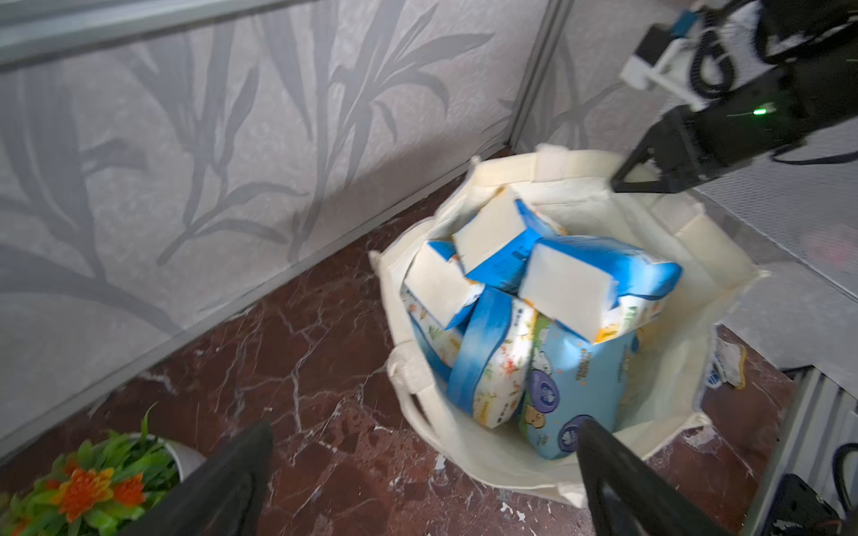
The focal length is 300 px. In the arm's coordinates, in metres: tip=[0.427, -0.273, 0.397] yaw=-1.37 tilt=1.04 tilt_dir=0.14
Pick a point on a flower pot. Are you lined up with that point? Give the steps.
Flower pot: at (92, 483)
Spot straight below the gripper: (398, 463)
Offset right in the picture ≈ -0.238 m
Offset up in the picture ≈ -0.016 m
Picture right, in the arm's axes = (cos(yaw), sin(yaw)) = (cos(-1.37), sin(-1.37)) = (0.199, -0.980)
Picture up, in the arm's axes = (-sin(yaw), cos(yaw)) = (0.980, 0.199)
Move = offset right × picture right + offset up × picture up = -0.238 × (0.199, -0.980) + (-0.016) × (0.980, 0.199) = (-0.063, 0.230) m
Target = tip + move = (0.427, -0.273) + (-0.063, 0.230) = (0.364, -0.043) m
Length of the move = √((-0.063)² + 0.230²) = 0.238 m
Lined up (within 0.02 m)? 0.238 ≥ 0.02, so no
